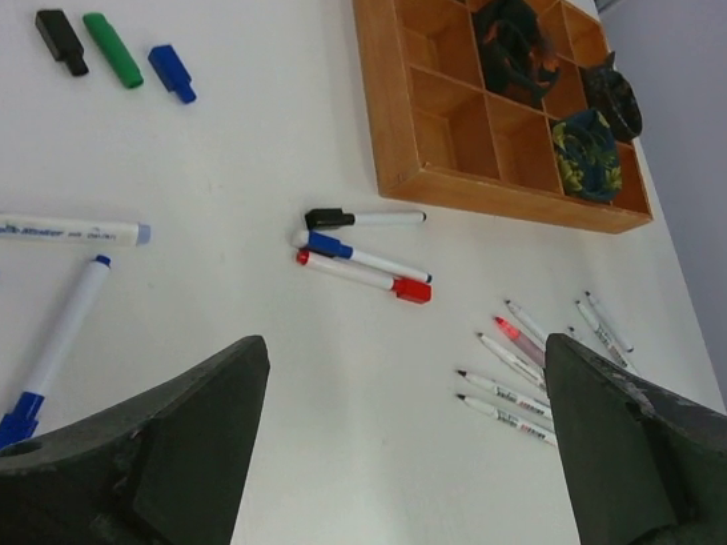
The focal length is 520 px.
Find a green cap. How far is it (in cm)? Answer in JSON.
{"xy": [105, 36], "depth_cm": 28.4}
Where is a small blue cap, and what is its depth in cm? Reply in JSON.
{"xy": [144, 232], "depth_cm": 27.1}
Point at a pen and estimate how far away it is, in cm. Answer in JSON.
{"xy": [543, 433], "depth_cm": 42.4}
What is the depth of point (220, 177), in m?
0.315
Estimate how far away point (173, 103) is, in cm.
30.9
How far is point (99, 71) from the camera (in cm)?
28.6
